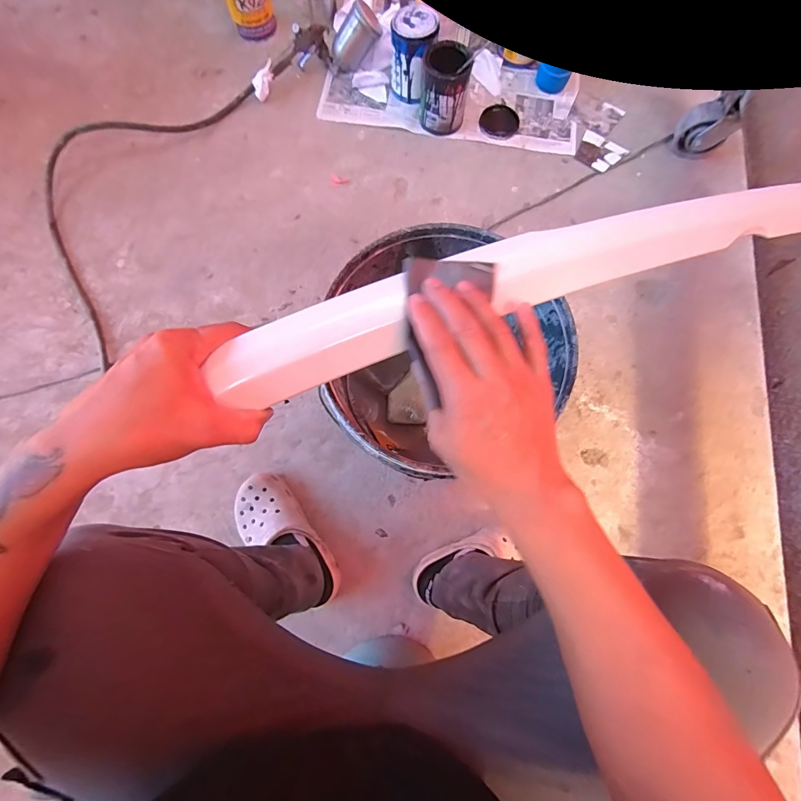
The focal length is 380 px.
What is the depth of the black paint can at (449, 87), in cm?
83.9
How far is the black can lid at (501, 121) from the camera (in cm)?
90.3
